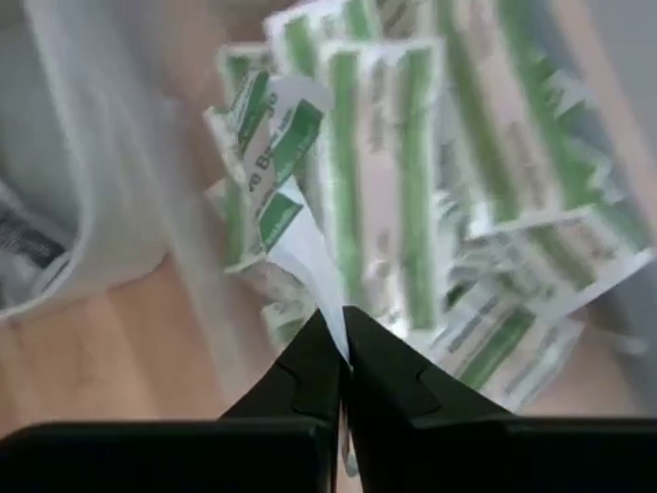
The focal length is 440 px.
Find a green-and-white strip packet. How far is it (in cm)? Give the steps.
Location: (382, 77)
Edge pixels: (322, 188), (434, 188)
Size in pixels = 434 - 322 = 112 px
True size ≈ 3.3 cm
Distance from the camera = focal length · true size / size in pixels = 440 · 3.3 / 112 = 13.0 cm
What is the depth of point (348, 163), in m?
0.131
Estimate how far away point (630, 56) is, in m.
0.166
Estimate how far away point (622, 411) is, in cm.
16.7
